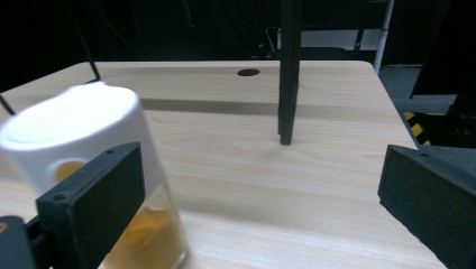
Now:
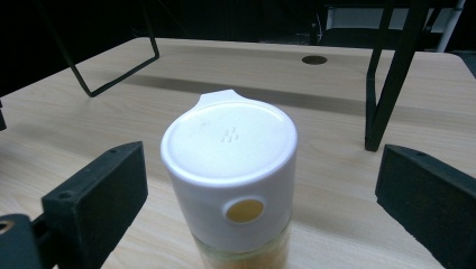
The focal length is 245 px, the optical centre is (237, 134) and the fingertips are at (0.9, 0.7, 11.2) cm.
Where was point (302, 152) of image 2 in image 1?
[222, 152]
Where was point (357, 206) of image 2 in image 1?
[274, 195]
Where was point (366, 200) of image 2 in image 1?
[284, 188]
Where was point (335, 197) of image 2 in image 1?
[249, 188]
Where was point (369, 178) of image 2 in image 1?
[282, 168]
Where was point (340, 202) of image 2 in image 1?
[255, 192]
